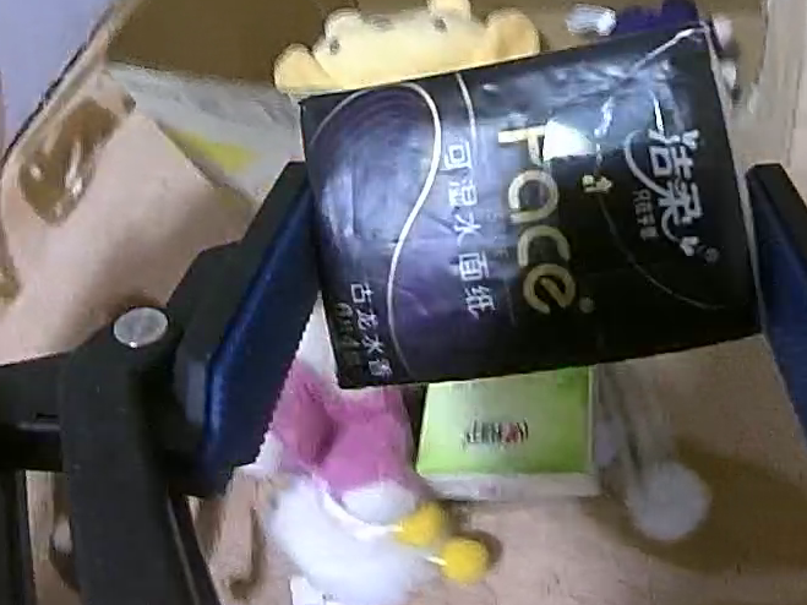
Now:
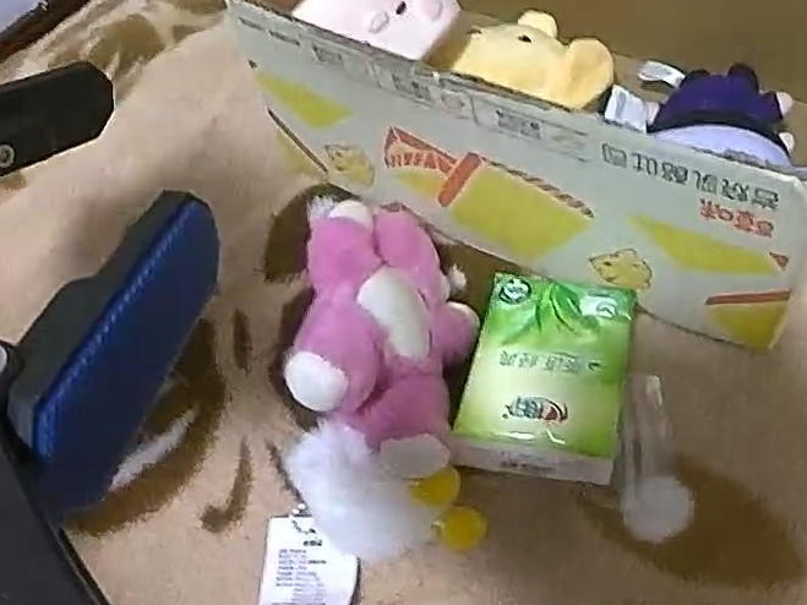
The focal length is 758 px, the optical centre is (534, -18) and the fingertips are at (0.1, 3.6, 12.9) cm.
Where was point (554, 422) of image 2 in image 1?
[516, 442]
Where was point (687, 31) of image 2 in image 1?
out of view
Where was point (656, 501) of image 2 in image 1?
[667, 494]
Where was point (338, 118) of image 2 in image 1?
[248, 160]
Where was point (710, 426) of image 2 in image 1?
[705, 403]
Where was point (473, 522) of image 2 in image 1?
[474, 552]
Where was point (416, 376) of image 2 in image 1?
[366, 420]
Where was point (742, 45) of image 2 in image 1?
out of view
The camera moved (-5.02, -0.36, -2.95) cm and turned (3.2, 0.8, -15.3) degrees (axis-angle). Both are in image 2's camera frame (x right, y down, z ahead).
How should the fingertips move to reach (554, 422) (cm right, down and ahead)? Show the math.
In image 1: (516, 442)
Lens distortion: too large to triangulate
Depth ≈ 21.1 cm
Right of the camera ≈ 0.6 cm
Down from the camera ≈ 13.9 cm
Offset = (right, down, depth) - fingertips = (0.6, 13.9, 21.1) - (0.1, 3.6, 12.9) = (0.5, 10.3, 8.2) cm
Between the fingers? no
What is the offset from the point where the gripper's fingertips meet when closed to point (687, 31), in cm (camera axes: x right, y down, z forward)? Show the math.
In image 1: out of view, so can't triangulate
Depth ≈ 36.4 cm
Right of the camera ≈ 7.5 cm
Down from the camera ≈ 2.4 cm
Offset = (right, down, depth) - fingertips = (7.5, 2.4, 36.4) - (0.1, 3.6, 12.9) = (7.4, -1.2, 23.5) cm
Between the fingers? no
